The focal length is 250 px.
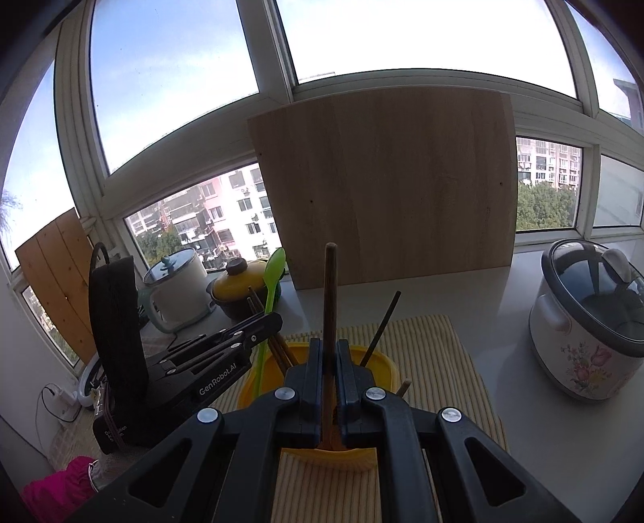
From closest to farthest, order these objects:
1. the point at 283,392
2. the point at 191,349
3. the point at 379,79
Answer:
1. the point at 283,392
2. the point at 191,349
3. the point at 379,79

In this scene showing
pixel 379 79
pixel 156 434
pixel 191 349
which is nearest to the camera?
pixel 156 434

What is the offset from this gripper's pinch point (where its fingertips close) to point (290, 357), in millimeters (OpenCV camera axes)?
(-38, 49, 132)

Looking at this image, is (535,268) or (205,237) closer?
(535,268)

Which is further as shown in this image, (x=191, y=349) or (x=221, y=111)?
(x=221, y=111)

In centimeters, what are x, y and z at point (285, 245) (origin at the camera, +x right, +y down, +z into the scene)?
(-8.7, -7.6, 54.6)

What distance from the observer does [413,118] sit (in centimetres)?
37.1

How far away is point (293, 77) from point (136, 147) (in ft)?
1.594

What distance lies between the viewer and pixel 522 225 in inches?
21.53

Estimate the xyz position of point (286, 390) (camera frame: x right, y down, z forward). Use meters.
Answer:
(-0.013, 0.039, 0.080)

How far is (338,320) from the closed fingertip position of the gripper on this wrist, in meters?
0.363

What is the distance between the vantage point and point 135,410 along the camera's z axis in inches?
3.86

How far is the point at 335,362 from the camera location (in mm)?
107

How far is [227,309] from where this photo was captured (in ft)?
1.680

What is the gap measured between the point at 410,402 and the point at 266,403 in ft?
0.988

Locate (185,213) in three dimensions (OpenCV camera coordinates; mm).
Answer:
(-415, -198, 641)

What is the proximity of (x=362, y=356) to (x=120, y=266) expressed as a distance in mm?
222

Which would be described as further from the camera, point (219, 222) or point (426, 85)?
point (219, 222)

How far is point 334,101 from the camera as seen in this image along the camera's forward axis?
1.227 feet

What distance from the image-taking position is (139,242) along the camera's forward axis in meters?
0.712

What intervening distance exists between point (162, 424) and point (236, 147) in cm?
53.0

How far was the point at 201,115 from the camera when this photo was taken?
44.4 centimetres

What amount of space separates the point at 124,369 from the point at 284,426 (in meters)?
0.106

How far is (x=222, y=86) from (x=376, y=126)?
36.9cm

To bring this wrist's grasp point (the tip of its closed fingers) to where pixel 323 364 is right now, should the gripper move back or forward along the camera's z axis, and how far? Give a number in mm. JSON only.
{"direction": "back", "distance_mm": 23}

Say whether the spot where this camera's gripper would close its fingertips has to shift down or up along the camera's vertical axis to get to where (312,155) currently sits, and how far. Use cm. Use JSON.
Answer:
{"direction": "up", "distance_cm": 27.6}

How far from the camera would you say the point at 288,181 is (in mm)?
469
